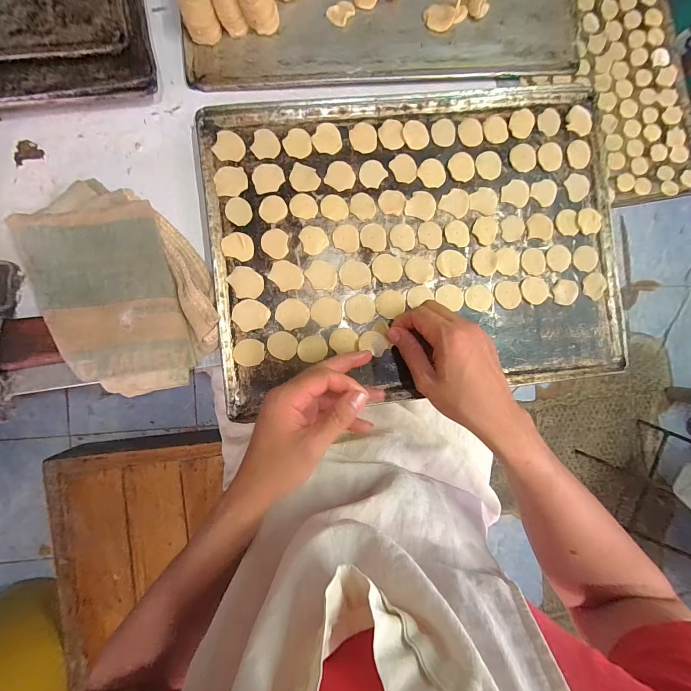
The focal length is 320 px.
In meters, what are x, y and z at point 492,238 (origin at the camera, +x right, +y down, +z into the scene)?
(0.170, -0.123, 0.369)

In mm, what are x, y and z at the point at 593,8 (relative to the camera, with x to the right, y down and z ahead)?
(437, -593, 562)

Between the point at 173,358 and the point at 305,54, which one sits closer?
the point at 173,358

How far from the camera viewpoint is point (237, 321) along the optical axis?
13.44 inches

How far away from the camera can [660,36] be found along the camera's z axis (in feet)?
1.849

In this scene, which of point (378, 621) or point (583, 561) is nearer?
point (378, 621)

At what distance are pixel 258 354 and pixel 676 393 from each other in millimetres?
1709

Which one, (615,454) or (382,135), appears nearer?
(382,135)

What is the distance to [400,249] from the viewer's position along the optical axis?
0.361 meters

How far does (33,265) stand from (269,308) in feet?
0.751

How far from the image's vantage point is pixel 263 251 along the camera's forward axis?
34.9cm

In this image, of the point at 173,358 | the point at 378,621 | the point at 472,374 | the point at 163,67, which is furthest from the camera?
the point at 163,67

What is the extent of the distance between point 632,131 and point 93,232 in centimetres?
83.7

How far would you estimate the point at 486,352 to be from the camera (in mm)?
284

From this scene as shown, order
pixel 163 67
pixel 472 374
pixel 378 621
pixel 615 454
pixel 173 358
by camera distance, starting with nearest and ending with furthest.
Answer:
pixel 378 621, pixel 472 374, pixel 173 358, pixel 163 67, pixel 615 454

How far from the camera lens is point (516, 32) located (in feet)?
1.267

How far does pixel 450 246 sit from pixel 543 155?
153 mm

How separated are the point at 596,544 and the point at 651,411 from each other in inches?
55.38

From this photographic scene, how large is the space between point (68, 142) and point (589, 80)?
31.54 inches

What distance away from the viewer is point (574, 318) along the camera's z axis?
378 millimetres

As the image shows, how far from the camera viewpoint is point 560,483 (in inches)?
11.07

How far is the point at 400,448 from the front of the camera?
1.427ft

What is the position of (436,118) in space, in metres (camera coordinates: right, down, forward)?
(0.104, -0.260, 0.365)
